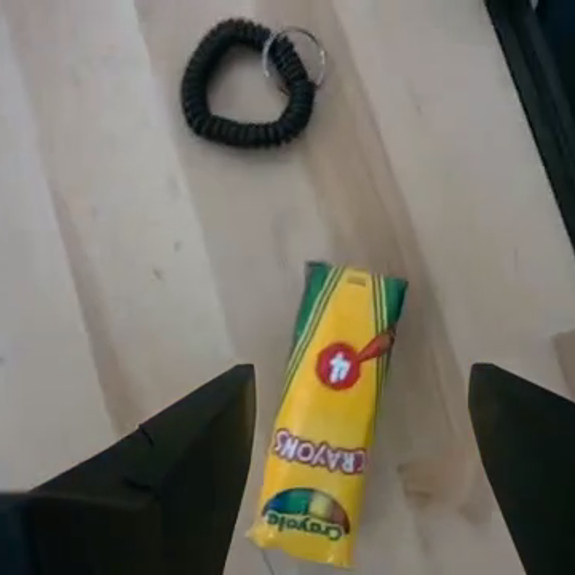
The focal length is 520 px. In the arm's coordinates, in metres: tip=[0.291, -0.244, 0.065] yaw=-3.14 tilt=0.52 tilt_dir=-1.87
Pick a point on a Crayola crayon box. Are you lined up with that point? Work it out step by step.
Crayola crayon box: at (334, 417)
Going straight down, the gripper lands at: (321, 377)
Error right in the image ≈ 0.004 m
Error up in the image ≈ -0.013 m
Image right, in the arm's axes = (cos(yaw), sin(yaw)) = (cos(-3.14), sin(-3.14)) = (-1.000, -0.002)
Image up, in the arm's axes = (-sin(yaw), cos(yaw)) = (0.002, -1.000)
Move = error right × image right + error up × image up = 0.004 × (-1.000, -0.002) + (-0.013) × (0.002, -1.000) = (-0.004, 0.013) m
Goal = tip + move = (0.291, -0.244) + (-0.004, 0.013) = (0.287, -0.231) m
Distance to move = √((-0.004)² + 0.013²) = 0.014 m
Lined up (within 0.02 m)? 0.014 < 0.02, so yes
